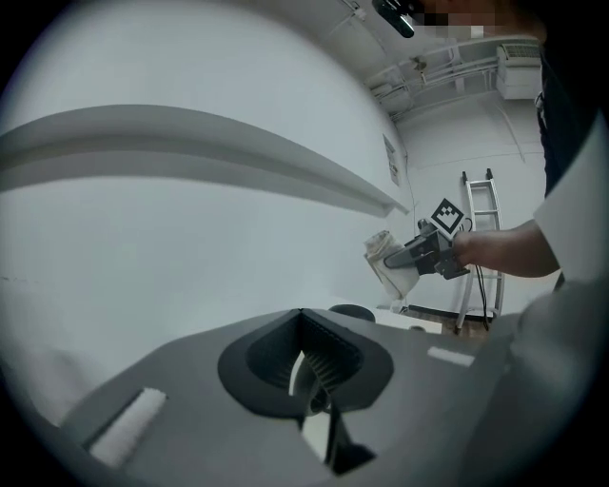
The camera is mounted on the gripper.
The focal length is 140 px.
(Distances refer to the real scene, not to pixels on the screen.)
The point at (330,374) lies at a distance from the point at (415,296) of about 2.289 meters.
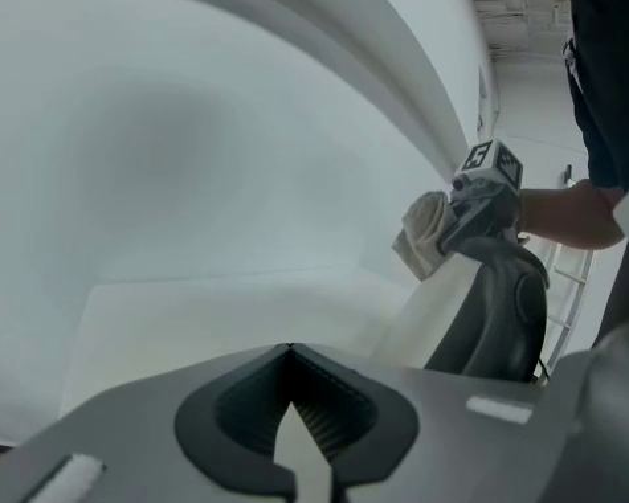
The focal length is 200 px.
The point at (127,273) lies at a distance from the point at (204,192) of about 0.221 meters.
